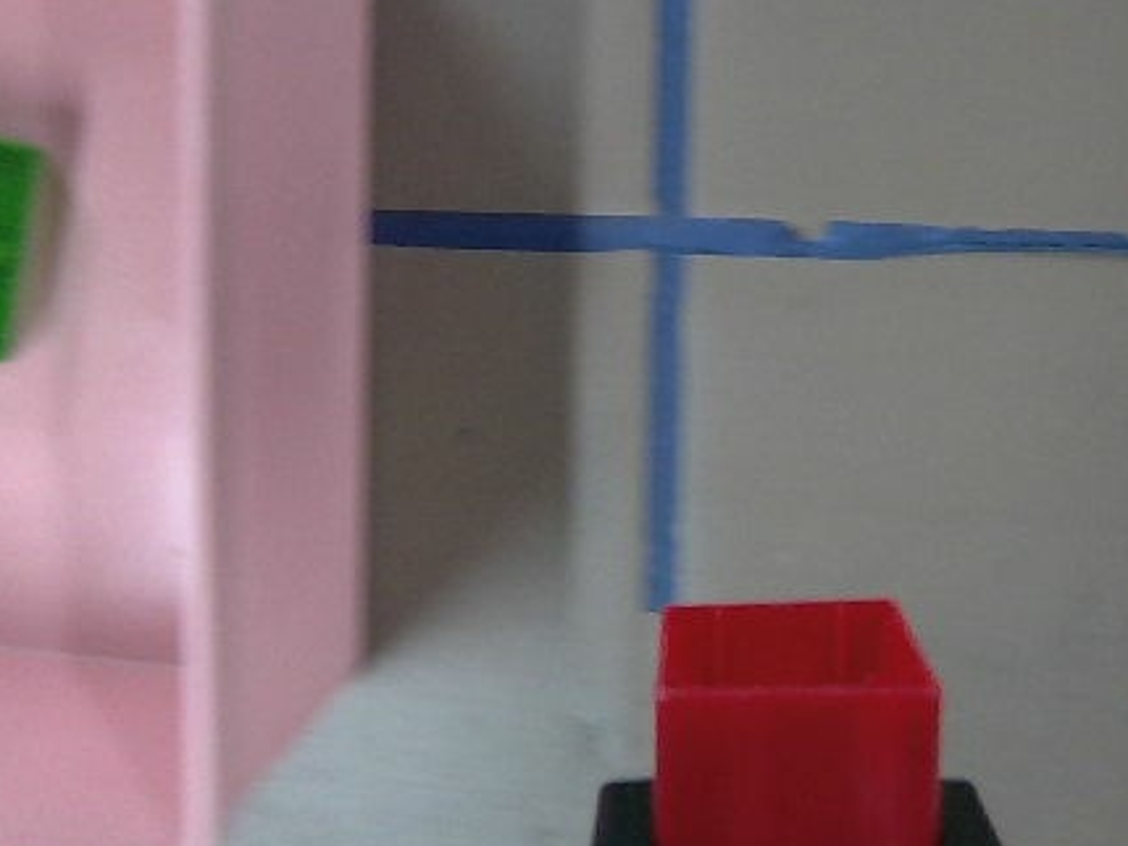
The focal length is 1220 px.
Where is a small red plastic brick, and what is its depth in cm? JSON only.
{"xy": [792, 797], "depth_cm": 13.2}
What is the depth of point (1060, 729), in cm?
32.3
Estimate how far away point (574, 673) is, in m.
0.34
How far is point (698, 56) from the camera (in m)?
0.32
